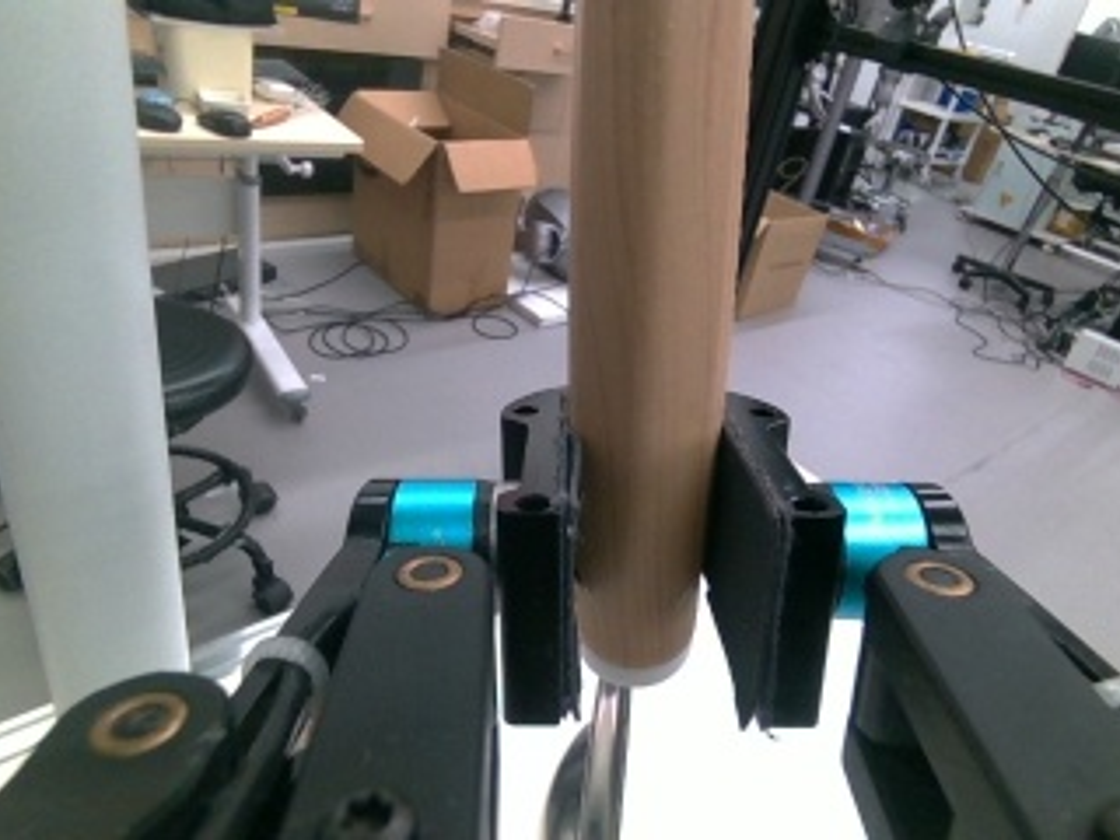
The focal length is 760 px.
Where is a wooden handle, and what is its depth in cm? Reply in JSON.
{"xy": [663, 47], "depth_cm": 7.6}
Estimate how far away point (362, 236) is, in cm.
253.8
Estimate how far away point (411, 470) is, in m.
1.675
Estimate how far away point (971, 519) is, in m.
1.934
